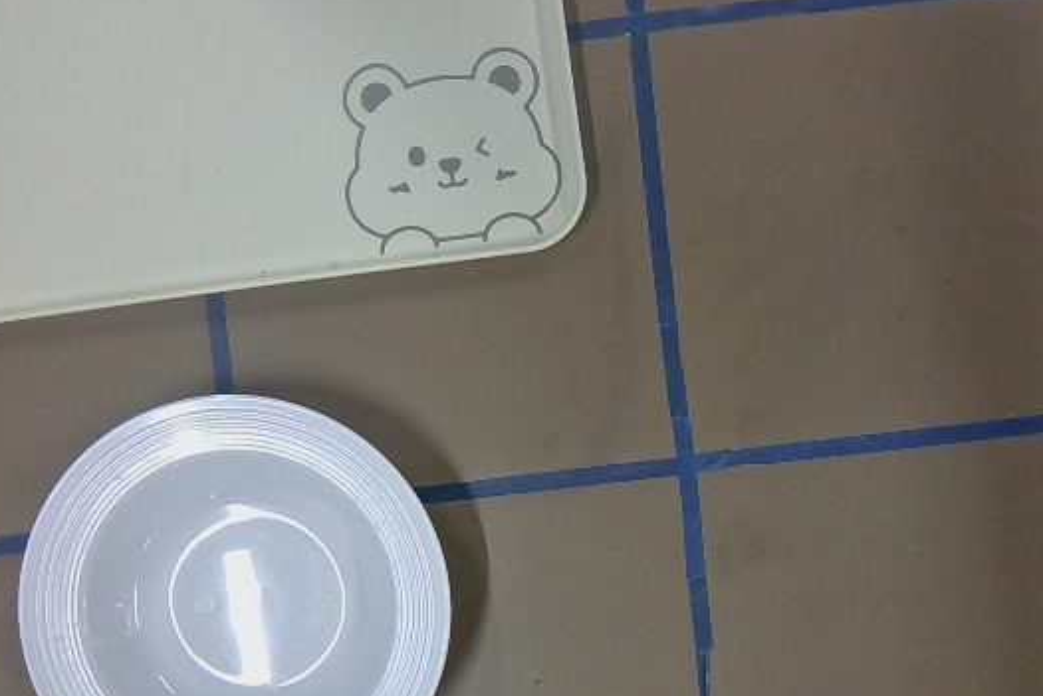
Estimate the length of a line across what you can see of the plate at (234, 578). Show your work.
Actual span ≈ 22.0 cm
Edge pixels: (20, 609), (449, 609)
Span in pixels = 449 - 20 = 429 px
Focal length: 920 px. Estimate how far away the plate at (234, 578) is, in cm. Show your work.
Depth = focal length * actual span / span in pixels = 920 * 22.0 / 429 = 47.2 cm
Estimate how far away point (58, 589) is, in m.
0.475
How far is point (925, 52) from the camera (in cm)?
49.5
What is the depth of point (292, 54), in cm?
49.3
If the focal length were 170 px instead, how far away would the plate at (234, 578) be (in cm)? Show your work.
Depth = focal length * actual span / span in pixels = 170 * 22.0 / 429 = 8.7 cm
